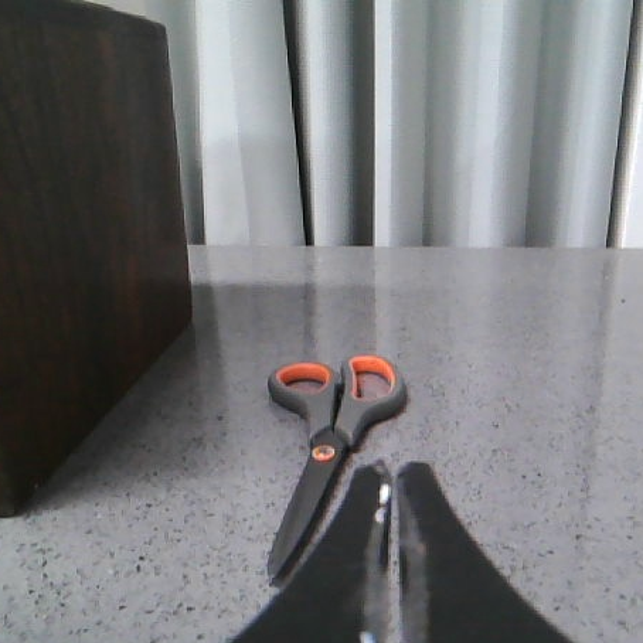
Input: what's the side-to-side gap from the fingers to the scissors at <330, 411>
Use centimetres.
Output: Left by 3.0cm.
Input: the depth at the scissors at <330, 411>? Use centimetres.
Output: 36.4cm.
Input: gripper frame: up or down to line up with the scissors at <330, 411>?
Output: Down.
